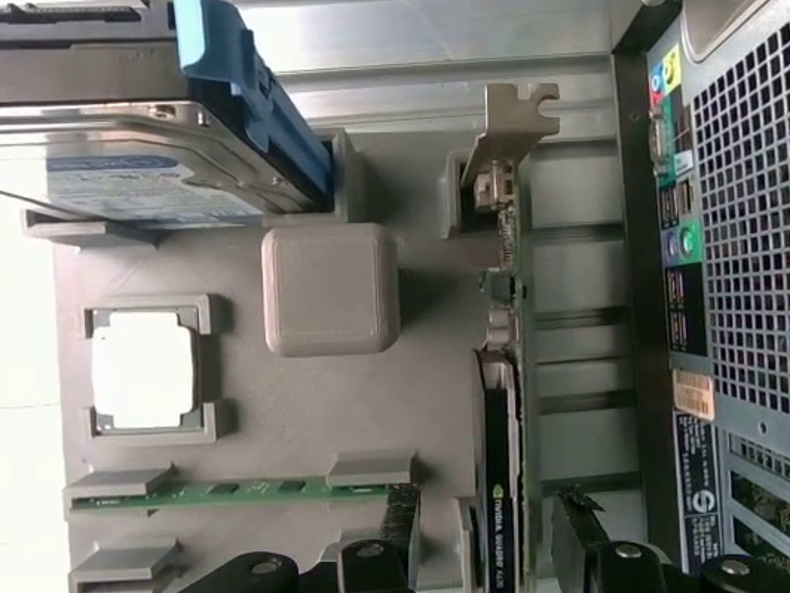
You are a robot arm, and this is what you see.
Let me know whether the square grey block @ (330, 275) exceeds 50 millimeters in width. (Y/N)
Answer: N
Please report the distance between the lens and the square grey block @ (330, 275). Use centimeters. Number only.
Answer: 12.8
